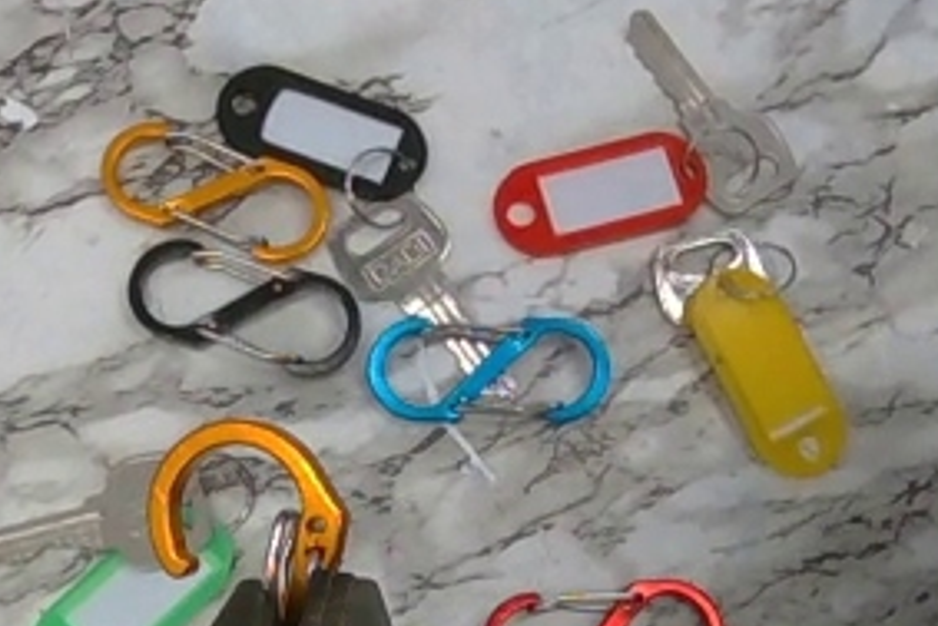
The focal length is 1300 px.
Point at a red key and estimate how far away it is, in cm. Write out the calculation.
Location: (621, 190)
Endpoints: (499, 220), (705, 168)
Size in pixels = sqrt((705 - 499)**2 + (220 - 168)**2) = 212 px
Actual size ~ 4.8 cm
Depth = focal length * actual size / size in pixels = 1300 * 4.8 / 212 = 29.4 cm
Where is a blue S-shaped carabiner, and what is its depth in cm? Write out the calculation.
Location: (502, 346)
Endpoints: (369, 370), (611, 370)
Size in pixels = 611 - 369 = 242 px
Actual size ~ 5.2 cm
Depth = focal length * actual size / size in pixels = 1300 * 5.2 / 242 = 27.9 cm
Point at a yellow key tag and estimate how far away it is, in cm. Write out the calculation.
Location: (790, 412)
Endpoints: (716, 275), (821, 471)
Size in pixels = sqrt((821 - 716)**2 + (471 - 275)**2) = 222 px
Actual size ~ 4.8 cm
Depth = focal length * actual size / size in pixels = 1300 * 4.8 / 222 = 28.1 cm
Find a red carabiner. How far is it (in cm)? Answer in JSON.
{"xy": [641, 594], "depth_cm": 27.4}
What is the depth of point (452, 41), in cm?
29.8
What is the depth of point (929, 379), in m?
0.289
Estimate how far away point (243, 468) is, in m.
0.279
